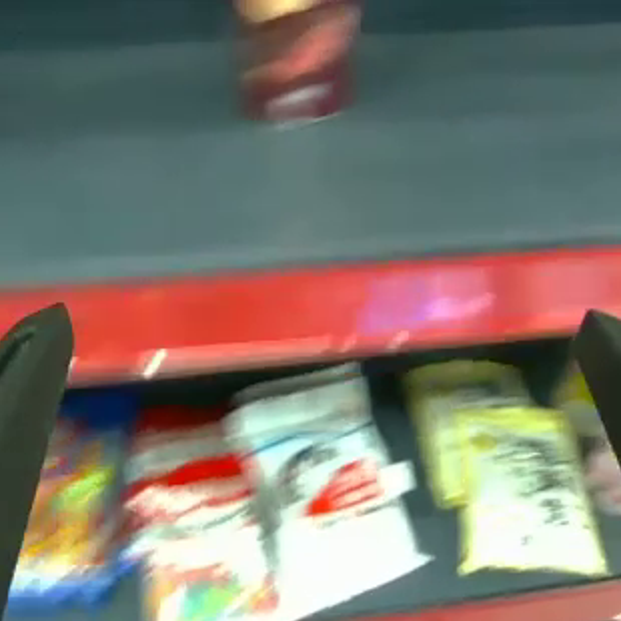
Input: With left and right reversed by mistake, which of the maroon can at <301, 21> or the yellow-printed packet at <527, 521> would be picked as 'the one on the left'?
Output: The yellow-printed packet.
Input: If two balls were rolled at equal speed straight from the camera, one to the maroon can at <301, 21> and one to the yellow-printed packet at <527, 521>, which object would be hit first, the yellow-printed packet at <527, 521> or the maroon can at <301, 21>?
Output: The maroon can.
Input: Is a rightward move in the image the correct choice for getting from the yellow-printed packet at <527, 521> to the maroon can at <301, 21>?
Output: No.
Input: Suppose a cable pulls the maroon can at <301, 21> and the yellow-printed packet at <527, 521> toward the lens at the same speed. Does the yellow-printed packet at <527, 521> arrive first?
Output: No.
